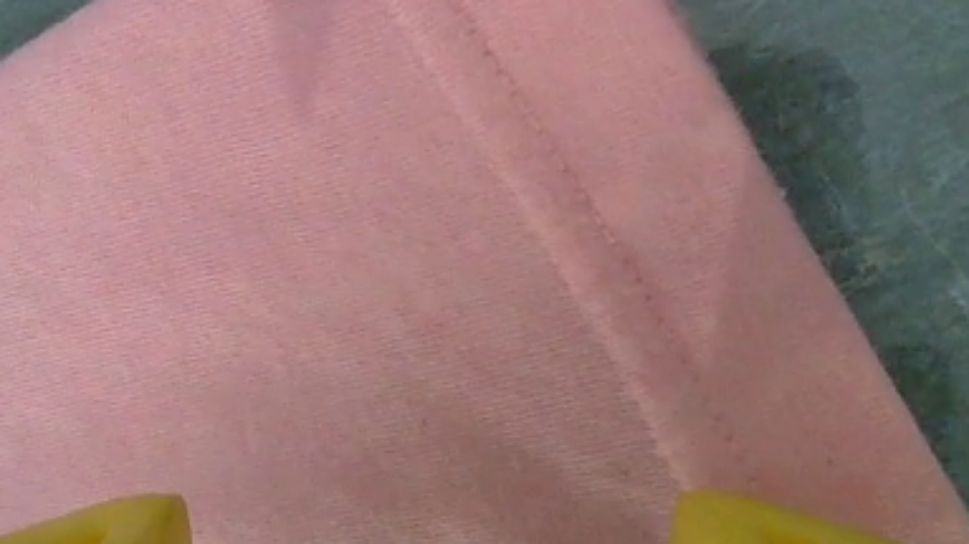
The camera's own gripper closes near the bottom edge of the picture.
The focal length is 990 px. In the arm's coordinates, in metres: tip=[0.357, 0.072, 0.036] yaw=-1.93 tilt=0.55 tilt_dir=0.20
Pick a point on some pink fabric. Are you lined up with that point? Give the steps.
Pink fabric: at (373, 236)
Going straight down, the gripper lands at: (470, 491)
Gap right in the picture ~ -0.010 m
Gap up in the picture ~ 0.028 m
Picture right, in the arm's axes = (cos(yaw), sin(yaw)) = (cos(-1.93), sin(-1.93)) = (-0.352, -0.936)
Picture up, in the arm's axes = (-sin(yaw), cos(yaw)) = (0.936, -0.352)
Move = gap right * picture right + gap up * picture up = -0.010 * (-0.352, -0.936) + 0.028 * (0.936, -0.352) = (0.030, 0.000) m
Target = tip + move = (0.357, 0.072) + (0.030, 0.000) = (0.387, 0.072) m
Distance to move = sqrt(0.030**2 + 0.000**2) = 0.030 m
Lined up (within 0.02 m)? 0.030 >= 0.02, so no
